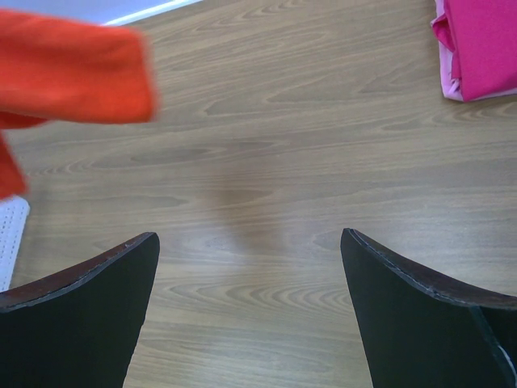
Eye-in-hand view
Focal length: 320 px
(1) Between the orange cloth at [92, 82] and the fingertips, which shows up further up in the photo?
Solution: The orange cloth at [92, 82]
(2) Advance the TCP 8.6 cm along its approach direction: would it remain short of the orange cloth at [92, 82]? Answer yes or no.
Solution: Yes
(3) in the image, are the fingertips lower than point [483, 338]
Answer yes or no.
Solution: No
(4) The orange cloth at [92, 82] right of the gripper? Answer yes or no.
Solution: No
